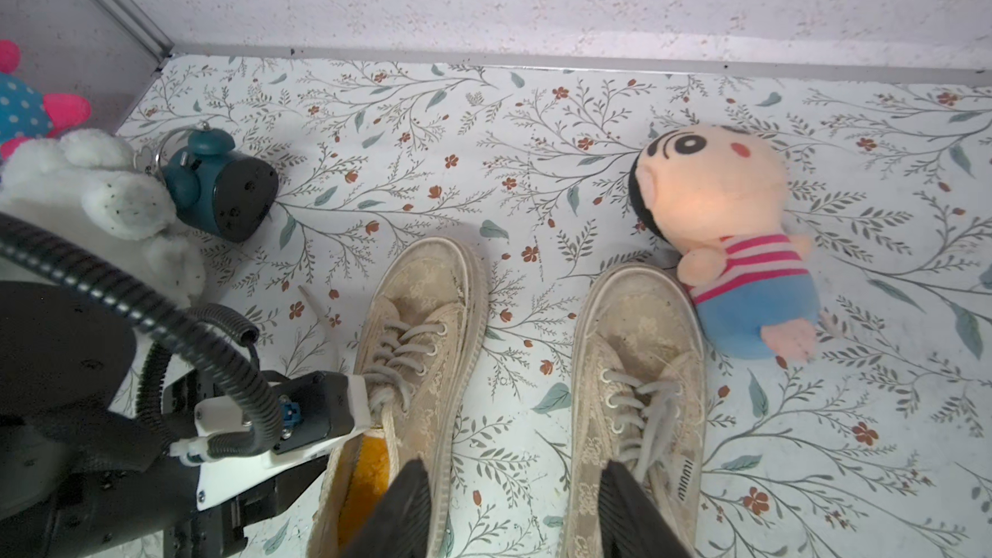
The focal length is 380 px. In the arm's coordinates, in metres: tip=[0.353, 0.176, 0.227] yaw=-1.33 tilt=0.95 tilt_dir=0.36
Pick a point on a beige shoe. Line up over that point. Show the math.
Beige shoe: pixel (422, 313)
Spot straight below the gripper: (562, 481)
Error right in the picture ≈ -0.101 m
Error up in the picture ≈ 0.107 m
Picture right, in the arm's axes = (cos(yaw), sin(yaw)) = (cos(-1.33), sin(-1.33)) = (0.238, -0.971)
Picture up, in the arm's axes = (-sin(yaw), cos(yaw)) = (0.971, 0.238)
Move = error right × picture right + error up × picture up = -0.101 × (0.238, -0.971) + 0.107 × (0.971, 0.238) = (0.080, 0.124) m
New position = tip + move = (0.353, 0.176) + (0.080, 0.124) = (0.433, 0.300) m
Distance to move = √(0.080² + 0.124²) = 0.148 m
Lined up already (within 0.02 m)? 0.148 ≥ 0.02, so no
